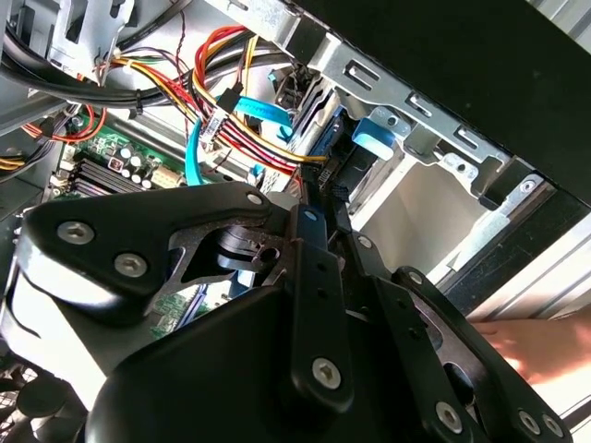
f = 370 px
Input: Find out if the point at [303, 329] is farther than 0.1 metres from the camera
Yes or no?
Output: no
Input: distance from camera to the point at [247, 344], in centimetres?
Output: 7.1 centimetres
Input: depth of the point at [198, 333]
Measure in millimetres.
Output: 68 millimetres
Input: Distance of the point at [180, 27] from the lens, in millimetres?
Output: 261 millimetres
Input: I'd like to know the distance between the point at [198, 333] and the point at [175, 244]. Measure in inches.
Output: 1.0 inches
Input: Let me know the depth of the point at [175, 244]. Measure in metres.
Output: 0.087 metres
